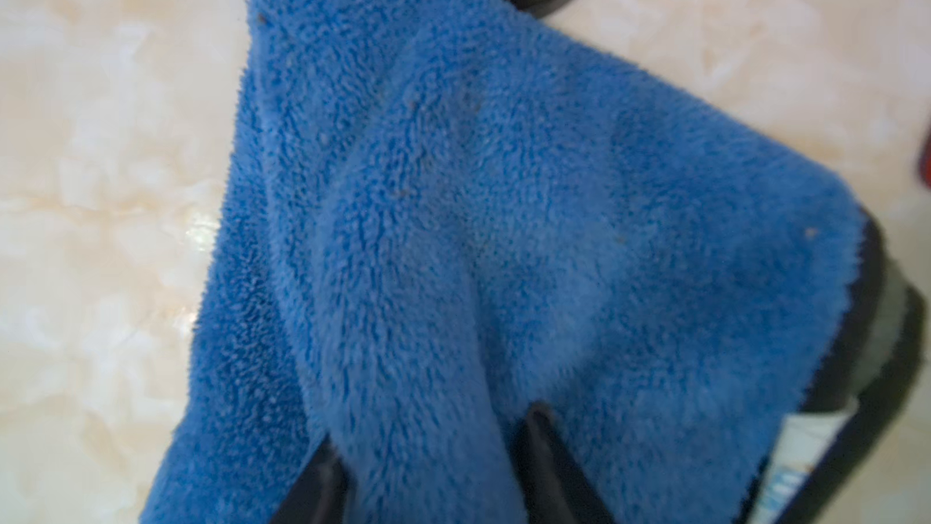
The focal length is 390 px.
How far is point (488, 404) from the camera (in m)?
0.08
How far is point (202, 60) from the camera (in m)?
0.11
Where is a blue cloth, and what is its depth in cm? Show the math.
Position in the image: (499, 179)
Edge pixels: (217, 247), (817, 368)
Size in pixels = sqrt((817 - 217)^2 + (368 - 247)^2) = 612 px
Actual size ≈ 14.6 cm
Distance = focal length * actual size / size in pixels = 390 * 14.6 / 612 = 9.3 cm
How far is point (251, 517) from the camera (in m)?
0.09
